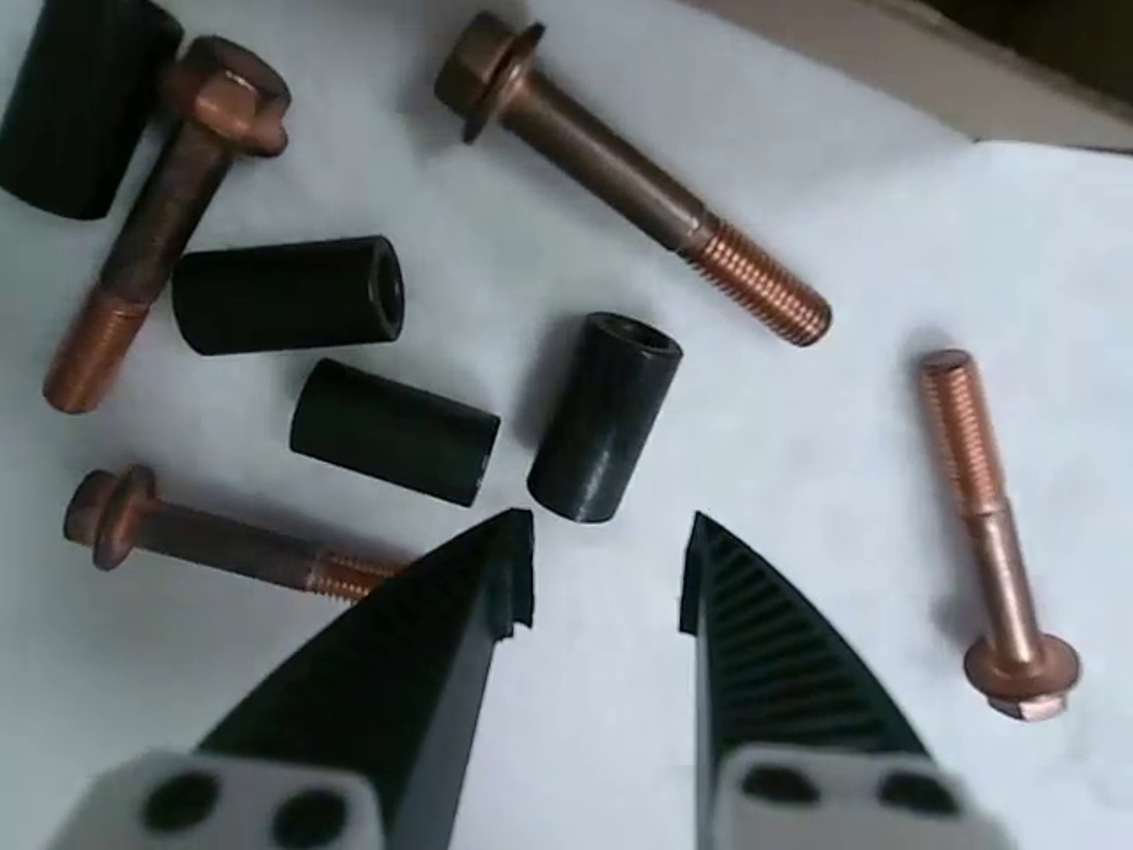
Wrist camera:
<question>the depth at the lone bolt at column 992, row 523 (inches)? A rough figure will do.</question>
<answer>6 in or so.</answer>
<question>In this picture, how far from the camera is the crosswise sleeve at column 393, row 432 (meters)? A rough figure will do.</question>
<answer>0.14 m or so.</answer>
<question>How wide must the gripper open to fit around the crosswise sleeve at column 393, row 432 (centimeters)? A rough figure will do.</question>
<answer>2 cm, roughly.</answer>
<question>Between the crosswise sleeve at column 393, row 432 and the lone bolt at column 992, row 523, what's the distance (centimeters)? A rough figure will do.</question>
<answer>approx 11 cm</answer>
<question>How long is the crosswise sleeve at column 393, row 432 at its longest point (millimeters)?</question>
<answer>Somewhere around 35 mm.</answer>
